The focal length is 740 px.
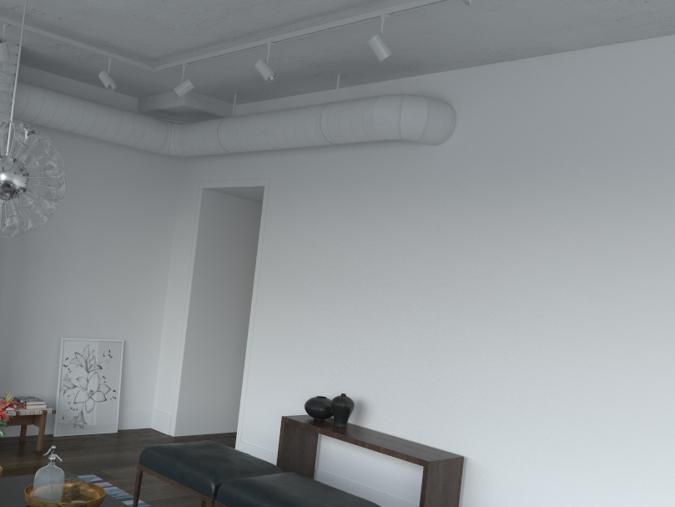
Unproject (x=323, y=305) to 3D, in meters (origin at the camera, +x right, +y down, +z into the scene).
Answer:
(-0.11, 0.41, 5.90)

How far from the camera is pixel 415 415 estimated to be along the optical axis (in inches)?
203

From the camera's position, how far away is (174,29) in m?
4.99

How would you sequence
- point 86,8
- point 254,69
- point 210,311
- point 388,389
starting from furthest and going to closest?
point 210,311 → point 254,69 → point 388,389 → point 86,8

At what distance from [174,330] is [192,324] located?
21 cm

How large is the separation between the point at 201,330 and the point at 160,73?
2.54 metres

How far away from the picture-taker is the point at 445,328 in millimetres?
5070

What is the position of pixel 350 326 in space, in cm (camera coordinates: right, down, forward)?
(9, 56, 567)

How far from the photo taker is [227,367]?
24.8ft

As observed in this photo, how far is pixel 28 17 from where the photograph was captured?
505 centimetres

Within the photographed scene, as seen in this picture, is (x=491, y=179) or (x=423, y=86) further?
(x=423, y=86)

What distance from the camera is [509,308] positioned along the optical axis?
4750 mm

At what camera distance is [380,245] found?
556cm

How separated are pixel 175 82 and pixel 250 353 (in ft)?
8.01

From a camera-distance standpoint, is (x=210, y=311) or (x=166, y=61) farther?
(x=210, y=311)

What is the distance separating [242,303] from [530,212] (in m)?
3.75

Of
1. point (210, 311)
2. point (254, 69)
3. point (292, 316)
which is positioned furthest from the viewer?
point (210, 311)

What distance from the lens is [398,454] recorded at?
470cm

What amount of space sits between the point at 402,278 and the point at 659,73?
2.11m

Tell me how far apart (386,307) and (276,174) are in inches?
68.4

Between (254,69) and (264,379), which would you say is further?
(264,379)

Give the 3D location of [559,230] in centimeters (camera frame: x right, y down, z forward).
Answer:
(135, -14, 458)

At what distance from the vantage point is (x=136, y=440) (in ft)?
22.2
